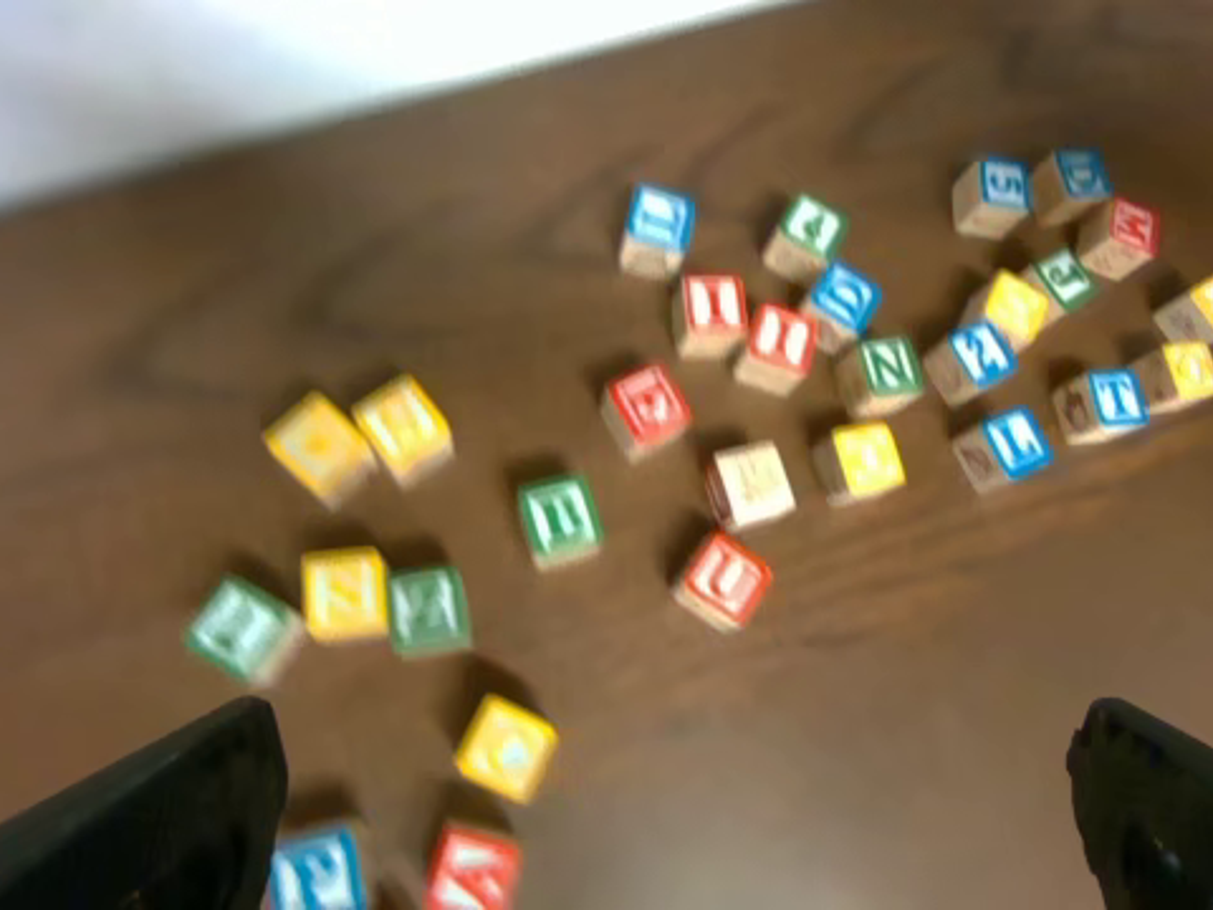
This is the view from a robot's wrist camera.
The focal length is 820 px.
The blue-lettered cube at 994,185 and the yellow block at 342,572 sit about 38.7 centimeters from each other.
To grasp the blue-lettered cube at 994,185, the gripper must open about 4.0 centimeters.
